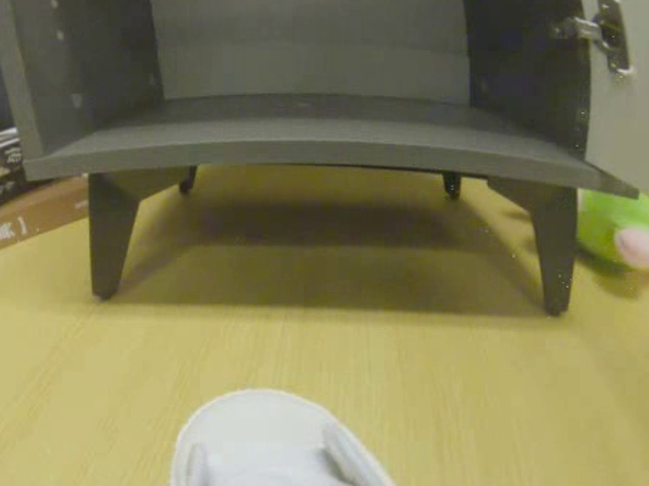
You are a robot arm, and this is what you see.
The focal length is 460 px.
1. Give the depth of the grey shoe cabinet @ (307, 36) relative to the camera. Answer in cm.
48.7cm
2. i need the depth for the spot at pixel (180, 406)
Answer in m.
0.217m
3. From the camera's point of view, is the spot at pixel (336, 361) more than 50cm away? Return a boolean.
false
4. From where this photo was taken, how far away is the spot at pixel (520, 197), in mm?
339mm
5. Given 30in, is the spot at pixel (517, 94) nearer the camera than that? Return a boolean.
true
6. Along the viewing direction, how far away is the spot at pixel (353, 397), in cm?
23.6cm
